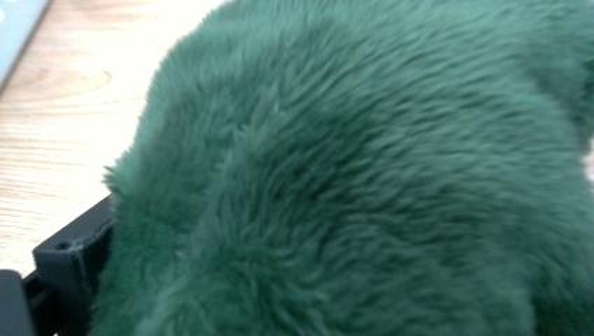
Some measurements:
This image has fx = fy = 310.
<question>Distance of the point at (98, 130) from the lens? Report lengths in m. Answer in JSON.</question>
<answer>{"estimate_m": 0.141}</answer>
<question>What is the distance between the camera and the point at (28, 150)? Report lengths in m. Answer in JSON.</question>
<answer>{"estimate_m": 0.143}</answer>
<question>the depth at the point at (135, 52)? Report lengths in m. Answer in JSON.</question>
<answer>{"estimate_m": 0.157}</answer>
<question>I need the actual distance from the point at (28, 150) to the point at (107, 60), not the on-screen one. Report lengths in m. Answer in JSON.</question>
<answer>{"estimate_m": 0.057}</answer>
